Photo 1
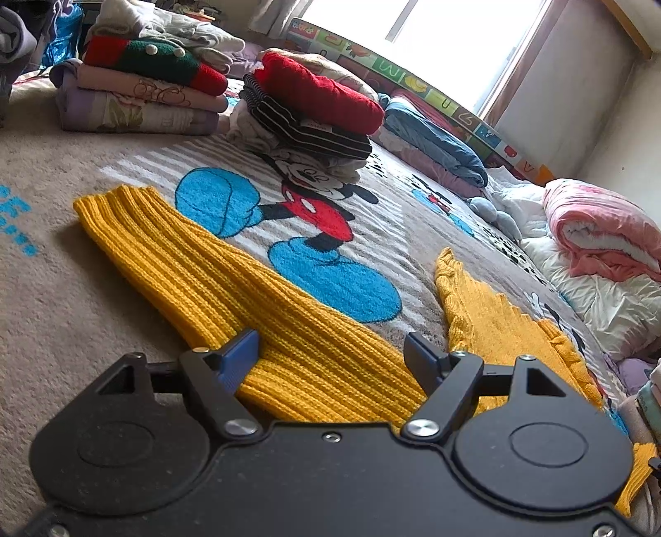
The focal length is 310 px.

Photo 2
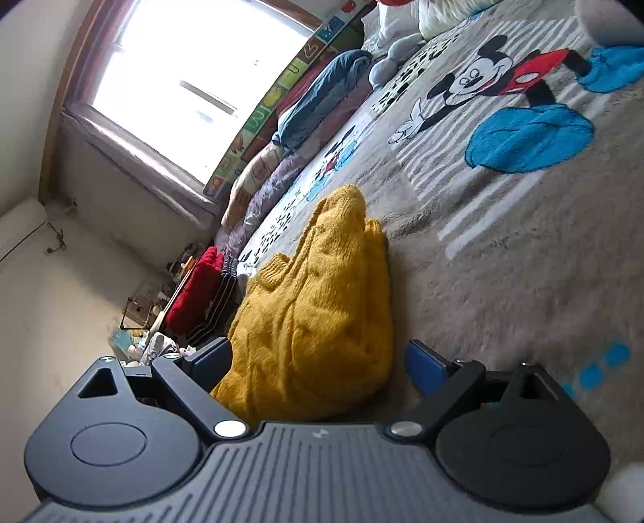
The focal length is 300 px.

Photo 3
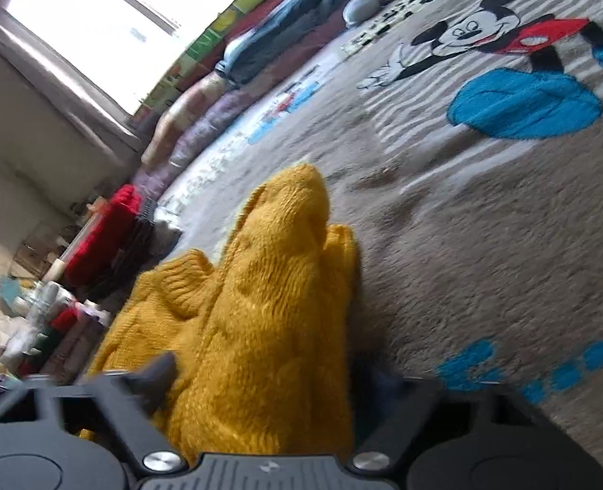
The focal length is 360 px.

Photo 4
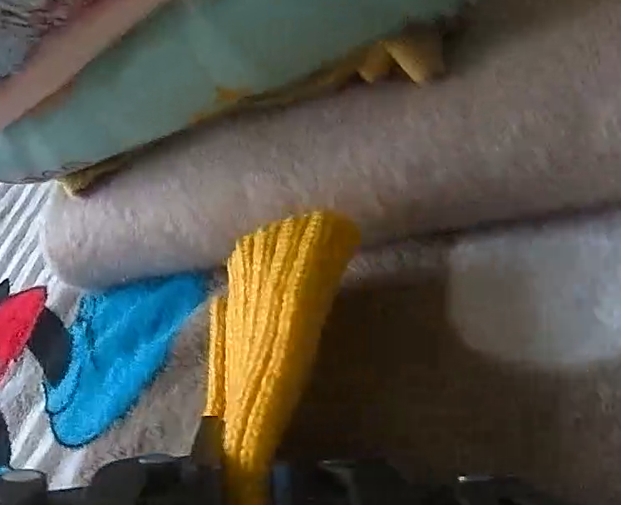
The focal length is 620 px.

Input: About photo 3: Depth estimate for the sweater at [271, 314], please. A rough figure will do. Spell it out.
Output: eleven centimetres
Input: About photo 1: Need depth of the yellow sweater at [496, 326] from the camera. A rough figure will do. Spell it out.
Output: thirty centimetres
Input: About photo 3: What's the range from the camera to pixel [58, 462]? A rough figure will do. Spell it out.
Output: four centimetres
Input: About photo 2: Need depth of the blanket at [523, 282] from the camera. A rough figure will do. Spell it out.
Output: eleven centimetres
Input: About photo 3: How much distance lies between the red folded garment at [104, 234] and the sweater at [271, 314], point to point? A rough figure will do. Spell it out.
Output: fifty-six centimetres
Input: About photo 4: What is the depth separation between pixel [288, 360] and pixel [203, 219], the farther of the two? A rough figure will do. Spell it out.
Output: seven centimetres
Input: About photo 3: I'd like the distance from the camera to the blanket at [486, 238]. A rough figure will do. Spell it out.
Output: fourteen centimetres
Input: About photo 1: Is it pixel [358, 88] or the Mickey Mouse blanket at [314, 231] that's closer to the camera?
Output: the Mickey Mouse blanket at [314, 231]
